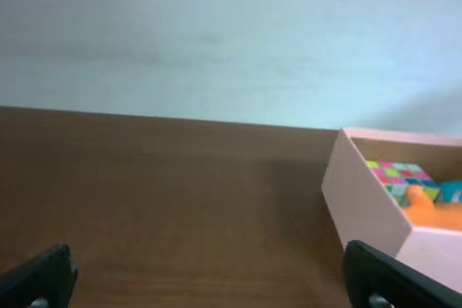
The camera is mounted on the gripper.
Query: What lateral offset separates the orange toy at x=455, y=217 from the gripper's fingertips?
a) 251 mm left
b) 251 mm right
Result: b) 251 mm right
Query: What is the projected distance from the fingertips to the orange toy at x=455, y=217 along the approach direction?
a) 64 mm
b) 161 mm
c) 40 mm
d) 102 mm
Result: b) 161 mm
